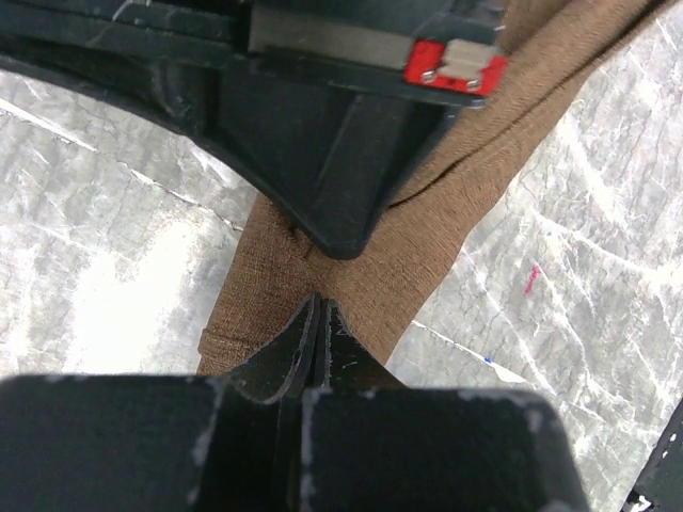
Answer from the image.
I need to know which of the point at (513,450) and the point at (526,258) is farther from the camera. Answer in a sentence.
The point at (526,258) is more distant.
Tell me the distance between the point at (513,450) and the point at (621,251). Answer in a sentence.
They're about 23.7 centimetres apart.
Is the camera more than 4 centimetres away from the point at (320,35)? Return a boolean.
true
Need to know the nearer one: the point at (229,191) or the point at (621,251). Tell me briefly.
Closer: the point at (229,191)
